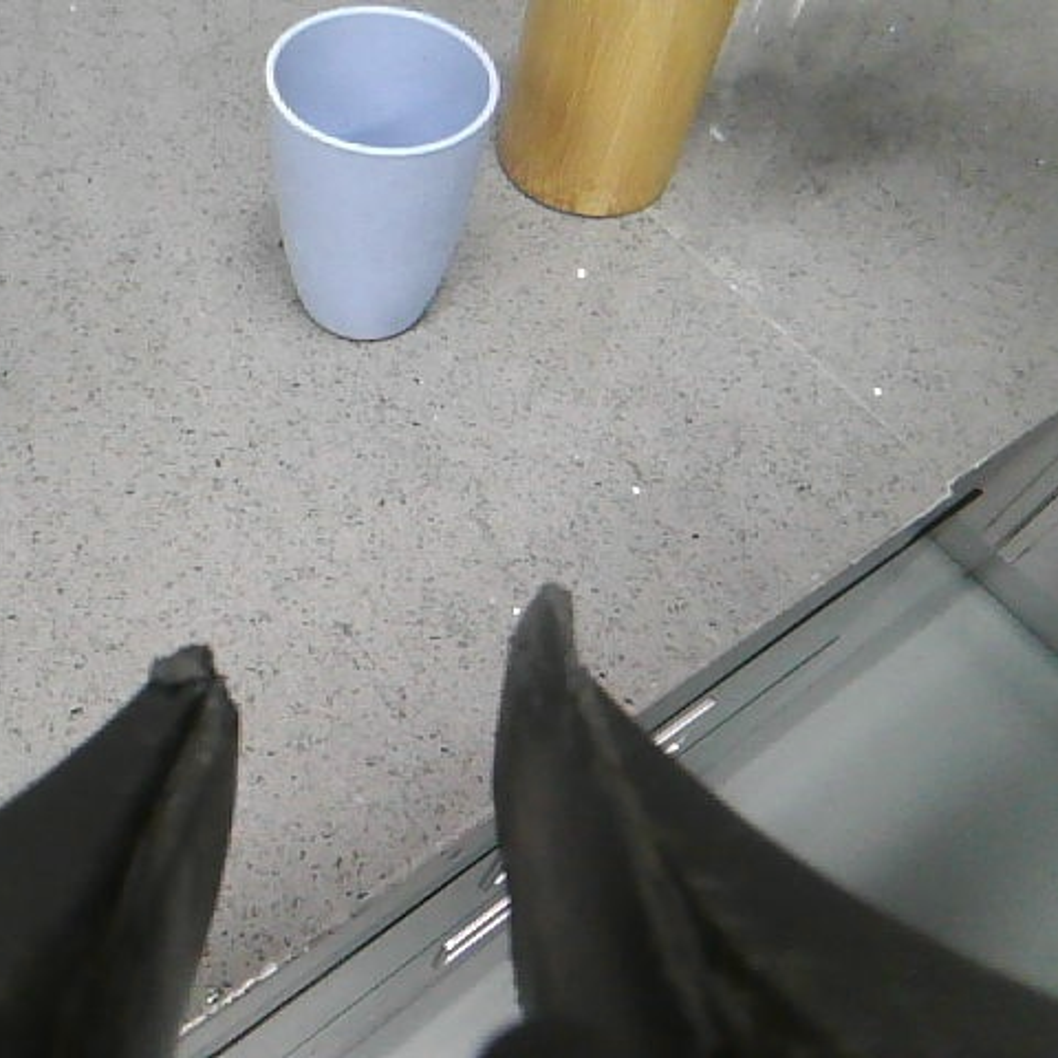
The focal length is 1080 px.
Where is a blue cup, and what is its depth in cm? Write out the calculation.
Pixel: (384, 93)
Edges: (274, 173), (474, 173)
Apparent span = 474 - 274 = 200 px
Real span ≈ 6.9 cm
Depth = focal length * real span / apparent span = 1080 * 6.9 / 200 = 37.3 cm
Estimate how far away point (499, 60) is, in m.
0.549
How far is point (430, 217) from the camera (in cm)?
37.3
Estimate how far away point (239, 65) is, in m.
0.531
